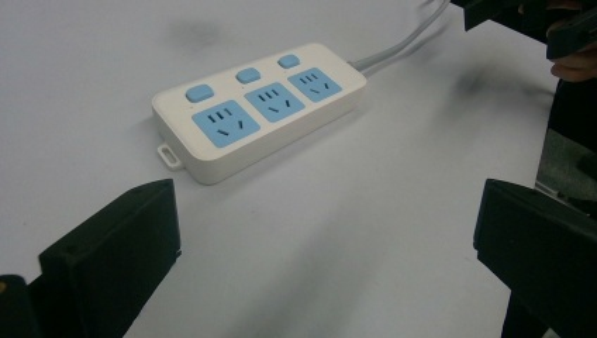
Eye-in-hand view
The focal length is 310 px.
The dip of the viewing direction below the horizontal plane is 52°.
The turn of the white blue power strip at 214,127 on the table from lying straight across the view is 41°.
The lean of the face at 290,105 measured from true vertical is 88°.
